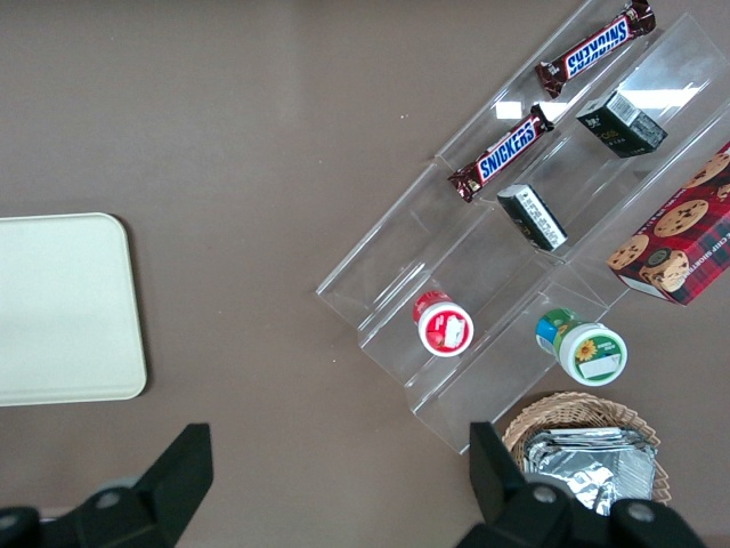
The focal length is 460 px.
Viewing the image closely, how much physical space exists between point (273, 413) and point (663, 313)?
55.1 cm

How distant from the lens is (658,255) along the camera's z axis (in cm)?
41.2

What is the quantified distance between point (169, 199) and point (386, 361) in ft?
1.17

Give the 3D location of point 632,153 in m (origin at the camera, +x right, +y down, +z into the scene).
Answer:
(0.279, -0.125, 0.488)

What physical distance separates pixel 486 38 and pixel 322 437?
573 mm

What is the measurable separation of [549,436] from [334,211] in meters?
0.41

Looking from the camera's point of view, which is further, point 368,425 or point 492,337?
point 368,425

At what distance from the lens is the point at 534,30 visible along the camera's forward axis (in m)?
0.56

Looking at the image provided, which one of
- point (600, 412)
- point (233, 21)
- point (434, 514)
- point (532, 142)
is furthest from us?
point (434, 514)

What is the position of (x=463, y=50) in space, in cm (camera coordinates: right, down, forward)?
(11.3, -27.2, 56.3)

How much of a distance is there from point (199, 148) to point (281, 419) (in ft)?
1.26

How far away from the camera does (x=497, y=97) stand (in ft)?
1.86

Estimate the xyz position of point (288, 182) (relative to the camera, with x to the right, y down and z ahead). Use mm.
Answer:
(-110, -116, 591)

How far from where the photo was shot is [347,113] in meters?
0.58

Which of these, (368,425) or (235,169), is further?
(368,425)

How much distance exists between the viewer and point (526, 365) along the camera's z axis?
537mm

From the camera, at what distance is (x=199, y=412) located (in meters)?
0.65

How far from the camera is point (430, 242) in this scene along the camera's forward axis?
23.50 inches

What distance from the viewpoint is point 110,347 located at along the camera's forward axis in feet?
2.06

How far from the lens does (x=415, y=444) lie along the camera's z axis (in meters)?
0.65

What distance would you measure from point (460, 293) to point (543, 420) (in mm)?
204

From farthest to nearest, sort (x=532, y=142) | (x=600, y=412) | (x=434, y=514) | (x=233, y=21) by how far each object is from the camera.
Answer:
1. (x=434, y=514)
2. (x=600, y=412)
3. (x=233, y=21)
4. (x=532, y=142)

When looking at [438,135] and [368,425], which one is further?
[368,425]
